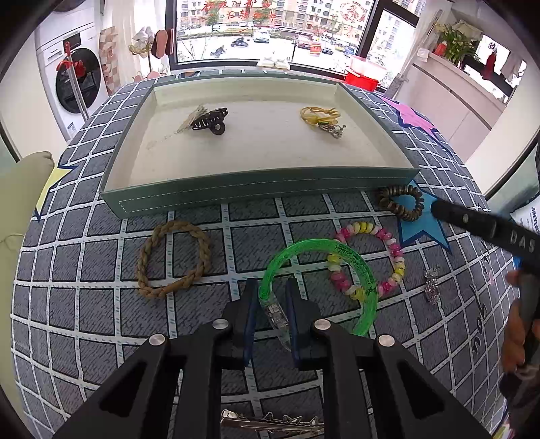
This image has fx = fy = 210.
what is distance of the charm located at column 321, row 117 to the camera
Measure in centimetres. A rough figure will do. approx. 22 cm
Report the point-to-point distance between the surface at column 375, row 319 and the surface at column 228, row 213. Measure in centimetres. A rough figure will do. approx. 13 cm
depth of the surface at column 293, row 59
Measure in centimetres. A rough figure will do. approx. 144 cm
